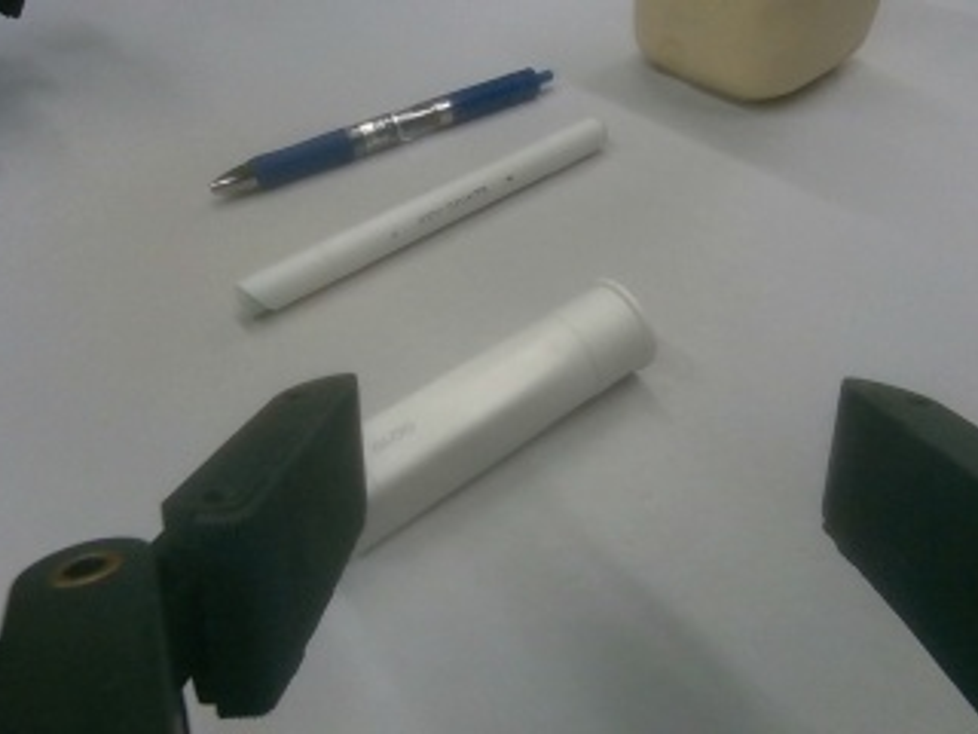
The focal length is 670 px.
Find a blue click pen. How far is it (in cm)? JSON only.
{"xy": [380, 133], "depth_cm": 26.1}
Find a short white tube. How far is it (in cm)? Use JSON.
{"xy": [459, 423], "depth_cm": 15.7}
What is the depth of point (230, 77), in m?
0.315
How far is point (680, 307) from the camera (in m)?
0.203
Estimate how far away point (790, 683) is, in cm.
13.2
